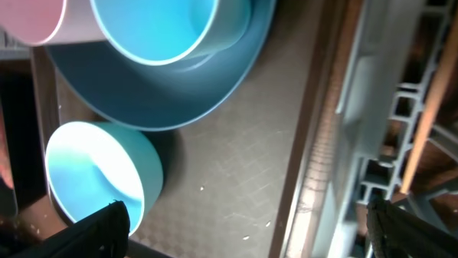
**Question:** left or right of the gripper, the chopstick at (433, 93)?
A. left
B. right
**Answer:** B

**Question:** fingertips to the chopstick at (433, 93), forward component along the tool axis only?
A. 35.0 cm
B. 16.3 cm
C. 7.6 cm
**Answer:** C

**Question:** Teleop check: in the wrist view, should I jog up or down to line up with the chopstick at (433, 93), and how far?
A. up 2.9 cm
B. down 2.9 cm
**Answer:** A

